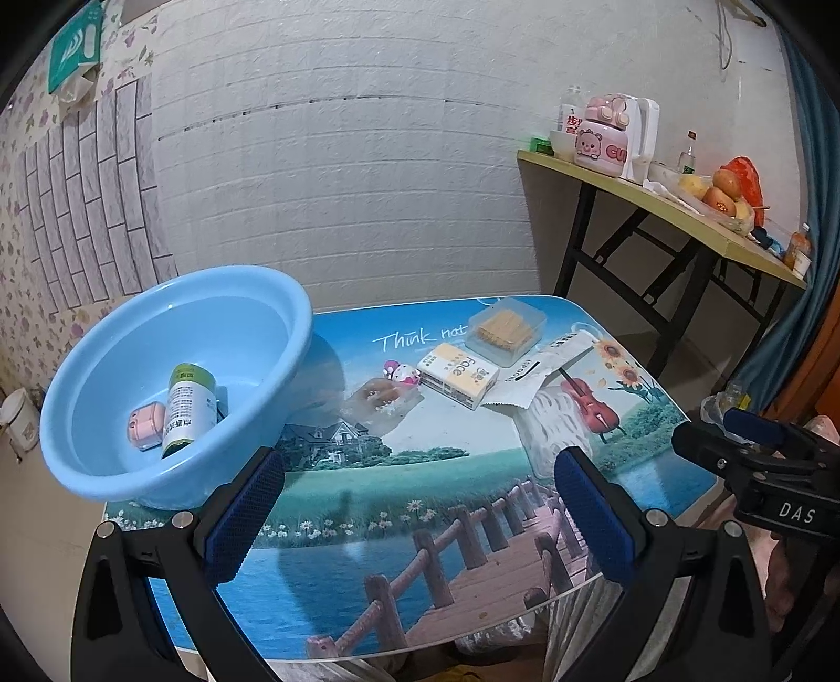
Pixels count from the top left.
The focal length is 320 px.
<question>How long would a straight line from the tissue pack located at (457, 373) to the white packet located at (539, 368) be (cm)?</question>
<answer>Measured in 3D, the distance from the tissue pack located at (457, 373) to the white packet located at (539, 368) is 7.6 cm.</answer>
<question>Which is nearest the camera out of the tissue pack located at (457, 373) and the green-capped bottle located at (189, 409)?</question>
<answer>Between the tissue pack located at (457, 373) and the green-capped bottle located at (189, 409), the one that comes first in depth is the green-capped bottle.</answer>
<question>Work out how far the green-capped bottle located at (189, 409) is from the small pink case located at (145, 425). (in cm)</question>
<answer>The small pink case located at (145, 425) lies at a distance from the green-capped bottle located at (189, 409) of about 6.6 cm.</answer>
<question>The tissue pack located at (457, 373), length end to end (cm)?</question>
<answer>The physical length of the tissue pack located at (457, 373) comes to roughly 6.5 cm.</answer>
